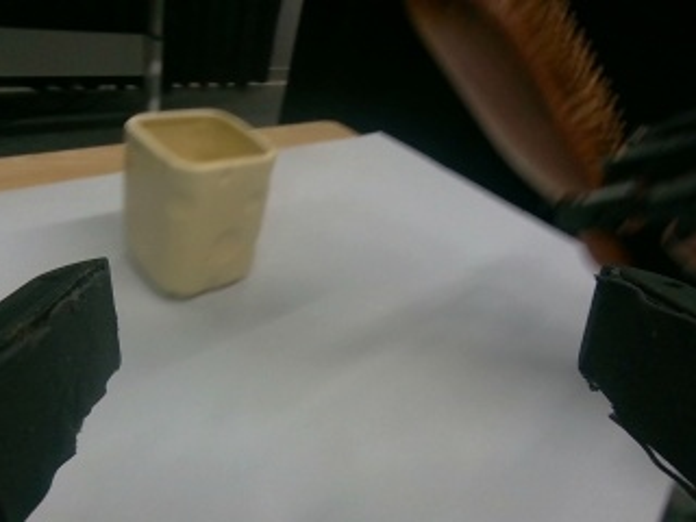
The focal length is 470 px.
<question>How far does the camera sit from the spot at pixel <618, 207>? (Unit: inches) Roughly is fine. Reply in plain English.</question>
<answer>The spot at pixel <618, 207> has a depth from the camera of 11 inches.</answer>
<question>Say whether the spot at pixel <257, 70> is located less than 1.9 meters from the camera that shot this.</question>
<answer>No</answer>
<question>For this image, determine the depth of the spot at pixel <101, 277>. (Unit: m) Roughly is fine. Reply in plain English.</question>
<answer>The range from the camera to the spot at pixel <101, 277> is 0.08 meters.</answer>
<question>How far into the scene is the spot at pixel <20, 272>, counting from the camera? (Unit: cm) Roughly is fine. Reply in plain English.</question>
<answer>From where the picture was taken, the spot at pixel <20, 272> is about 31 centimeters away.</answer>
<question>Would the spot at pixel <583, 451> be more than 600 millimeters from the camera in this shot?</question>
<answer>No</answer>
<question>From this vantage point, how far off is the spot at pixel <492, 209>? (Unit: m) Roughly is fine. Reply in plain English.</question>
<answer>In camera coordinates, the spot at pixel <492, 209> has a depth of 0.63 meters.</answer>
